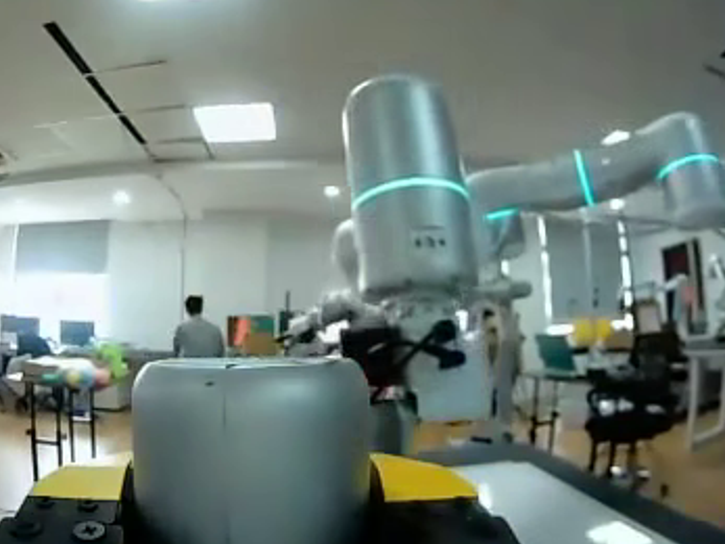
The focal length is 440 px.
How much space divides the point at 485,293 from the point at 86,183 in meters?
3.915

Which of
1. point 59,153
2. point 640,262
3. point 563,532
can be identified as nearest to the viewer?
point 563,532

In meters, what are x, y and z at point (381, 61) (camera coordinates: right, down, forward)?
(0.174, -1.340, 2.633)

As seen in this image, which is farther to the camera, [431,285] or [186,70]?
[186,70]

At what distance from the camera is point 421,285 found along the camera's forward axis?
31.1cm

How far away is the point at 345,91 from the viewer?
2965mm

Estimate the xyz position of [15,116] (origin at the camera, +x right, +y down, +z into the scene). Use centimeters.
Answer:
(-256.8, -123.0, 244.7)

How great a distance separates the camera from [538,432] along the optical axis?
276.8 cm

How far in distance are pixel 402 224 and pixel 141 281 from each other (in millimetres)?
4882

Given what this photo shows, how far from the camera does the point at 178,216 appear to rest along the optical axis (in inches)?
185.96

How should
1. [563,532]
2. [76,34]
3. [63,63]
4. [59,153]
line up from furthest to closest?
1. [59,153]
2. [63,63]
3. [76,34]
4. [563,532]

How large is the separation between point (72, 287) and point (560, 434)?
527.3cm

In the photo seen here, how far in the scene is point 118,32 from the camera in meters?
1.934

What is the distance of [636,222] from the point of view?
175.56 inches

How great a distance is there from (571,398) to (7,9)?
521.7 centimetres

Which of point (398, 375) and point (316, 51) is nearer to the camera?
point (398, 375)

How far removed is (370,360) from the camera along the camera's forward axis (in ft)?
0.978

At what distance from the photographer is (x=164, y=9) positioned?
6.067 feet

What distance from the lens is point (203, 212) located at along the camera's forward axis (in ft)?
15.711

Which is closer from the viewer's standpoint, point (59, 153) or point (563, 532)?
point (563, 532)

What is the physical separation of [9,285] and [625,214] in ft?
24.593

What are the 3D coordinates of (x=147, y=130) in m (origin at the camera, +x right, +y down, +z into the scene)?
(-1.717, -1.178, 3.178)

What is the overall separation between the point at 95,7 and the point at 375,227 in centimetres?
232.5
